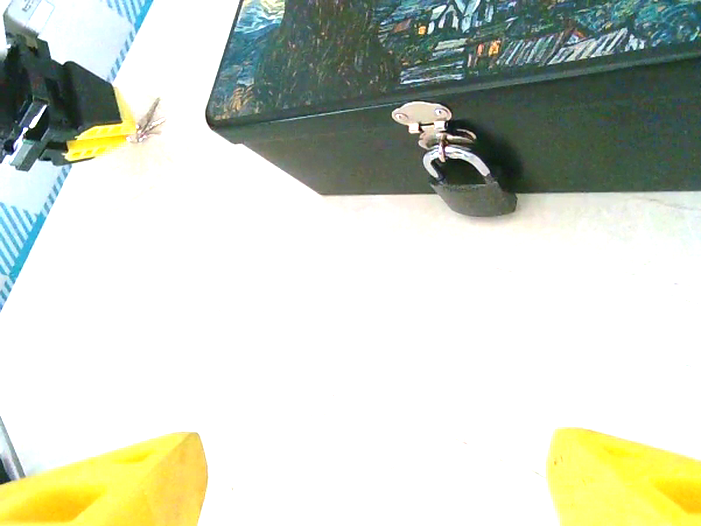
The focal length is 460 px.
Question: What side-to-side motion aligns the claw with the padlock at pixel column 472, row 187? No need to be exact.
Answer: Maybe 4 centimeters to the right.

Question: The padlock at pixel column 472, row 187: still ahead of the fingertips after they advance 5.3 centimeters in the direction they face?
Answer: yes

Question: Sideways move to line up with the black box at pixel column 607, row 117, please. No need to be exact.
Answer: Approximately 7 centimeters to the right.

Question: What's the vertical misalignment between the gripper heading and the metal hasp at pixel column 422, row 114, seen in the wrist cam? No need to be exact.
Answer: 5 centimeters up in the wrist view.

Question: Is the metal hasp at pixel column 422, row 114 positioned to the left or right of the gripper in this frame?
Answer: Pretty sure it's right.

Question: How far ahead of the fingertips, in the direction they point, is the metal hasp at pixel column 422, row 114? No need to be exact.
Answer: The metal hasp at pixel column 422, row 114 is 10 centimeters ahead.

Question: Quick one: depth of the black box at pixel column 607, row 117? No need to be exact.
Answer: Roughly 14 centimeters.

